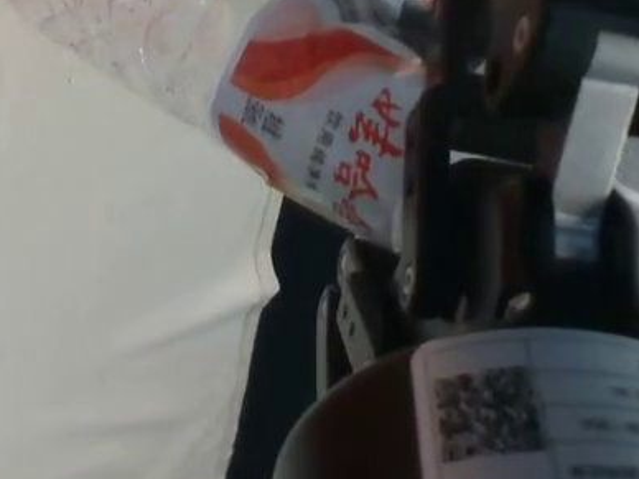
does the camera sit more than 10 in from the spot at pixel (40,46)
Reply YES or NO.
YES
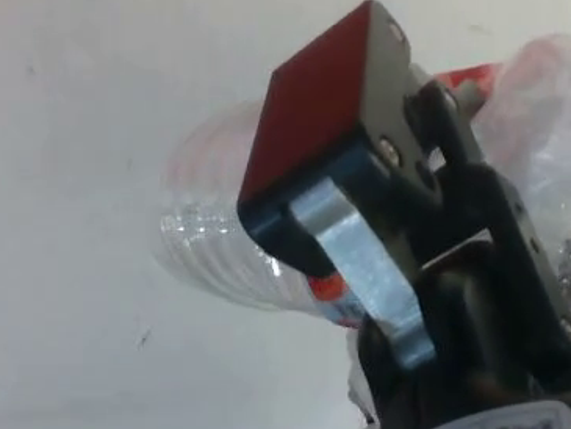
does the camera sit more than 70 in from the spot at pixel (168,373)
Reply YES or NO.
NO
